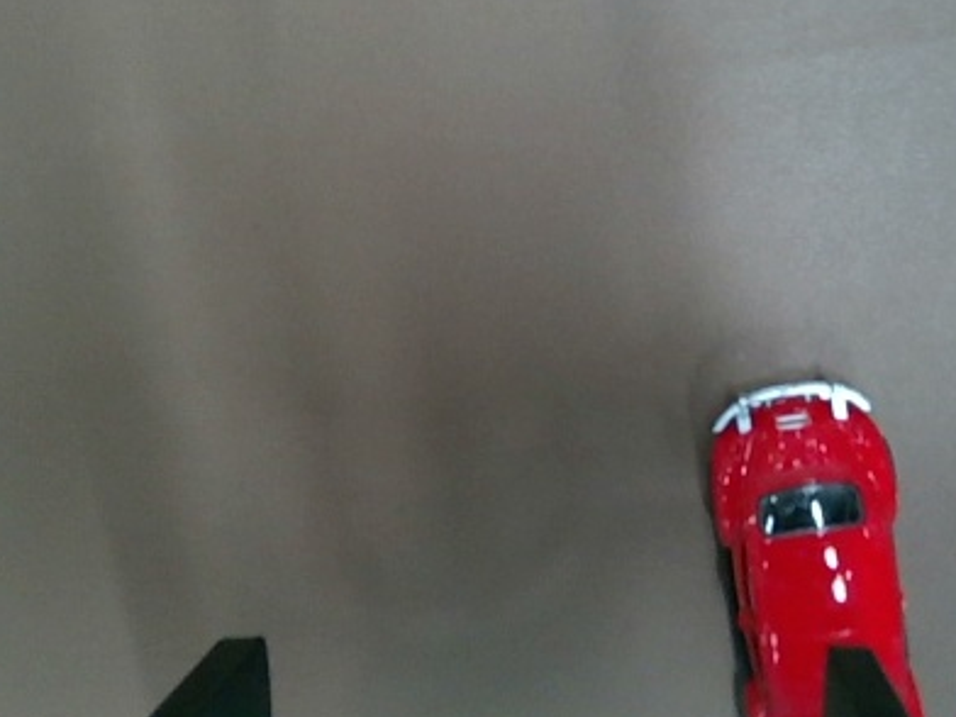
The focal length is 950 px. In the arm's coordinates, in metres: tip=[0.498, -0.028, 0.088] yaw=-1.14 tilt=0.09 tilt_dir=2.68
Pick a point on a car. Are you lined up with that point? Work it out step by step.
Car: at (803, 491)
Where the gripper would land: (599, 486)
Error right in the image: about 0.051 m
Error up in the image: about 0.010 m
Image right, in the arm's axes = (cos(yaw), sin(yaw)) = (cos(-1.14), sin(-1.14)) = (0.418, -0.909)
Image up, in the arm's axes = (-sin(yaw), cos(yaw)) = (0.909, 0.418)
Move = error right * image right + error up * image up = 0.051 * (0.418, -0.909) + 0.010 * (0.909, 0.418) = (0.030, -0.042) m
Goal = tip + move = (0.498, -0.028) + (0.030, -0.042) = (0.528, -0.070) m
Length of the move = sqrt(0.030^2 + (-0.042)^2) = 0.052 m
Lined up (within 0.02 m)? 0.052 >= 0.02, so no
